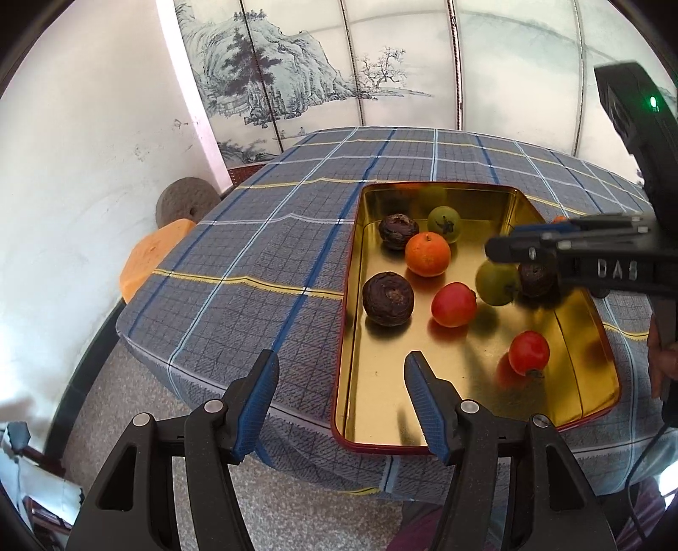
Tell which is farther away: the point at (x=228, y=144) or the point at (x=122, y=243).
the point at (x=228, y=144)
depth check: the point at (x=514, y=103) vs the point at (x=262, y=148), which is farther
the point at (x=262, y=148)
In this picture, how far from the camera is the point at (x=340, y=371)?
about 5.0in
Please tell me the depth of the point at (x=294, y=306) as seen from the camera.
about 8.8in
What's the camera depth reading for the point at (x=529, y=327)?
about 6.6in
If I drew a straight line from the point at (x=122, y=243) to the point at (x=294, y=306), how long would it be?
about 56.4in
